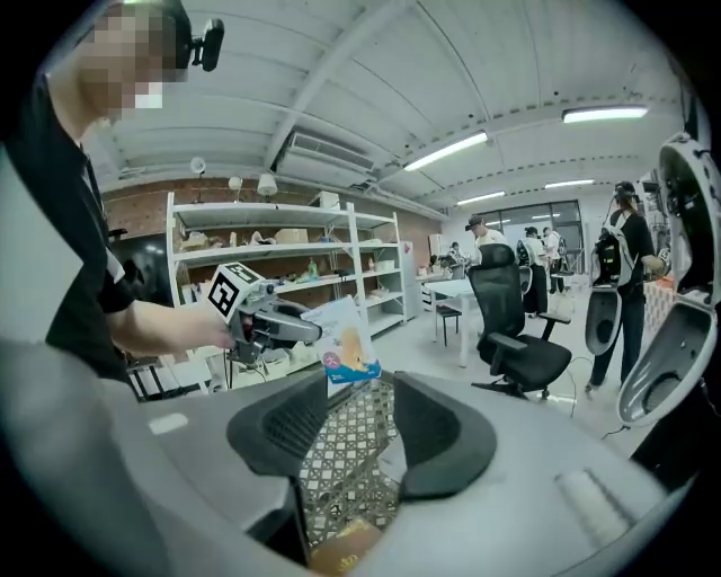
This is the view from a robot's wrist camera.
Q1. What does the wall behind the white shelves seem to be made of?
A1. Reddish-brown brick.

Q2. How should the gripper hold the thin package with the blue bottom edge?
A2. Grip it gently by its flat faces so it doesn't bend or get crushed.

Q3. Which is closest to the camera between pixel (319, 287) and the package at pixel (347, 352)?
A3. the package at pixel (347, 352)

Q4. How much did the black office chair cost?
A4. Can't tell from the photo.

